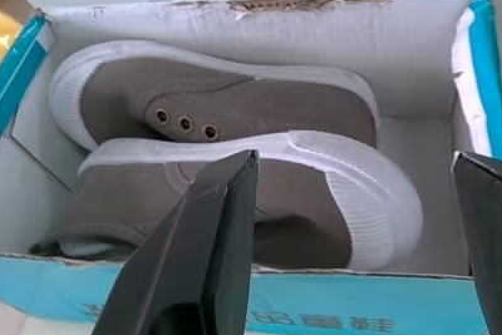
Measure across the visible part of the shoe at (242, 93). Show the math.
Physical span: about 15.0 cm
Endpoints: (49, 96), (372, 91)
Span in pixels = sqrt((372 - 49)^2 + (96 - 91)^2) = 323 px
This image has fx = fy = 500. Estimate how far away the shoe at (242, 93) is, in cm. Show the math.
Depth = focal length * physical span / span in pixels = 500 * 15.0 / 323 = 23.2 cm
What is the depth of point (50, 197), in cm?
23.2
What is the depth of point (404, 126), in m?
0.262
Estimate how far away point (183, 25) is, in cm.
22.3
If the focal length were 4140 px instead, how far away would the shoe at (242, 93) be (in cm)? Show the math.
Depth = focal length * physical span / span in pixels = 4140 * 15.0 / 323 = 192.3 cm
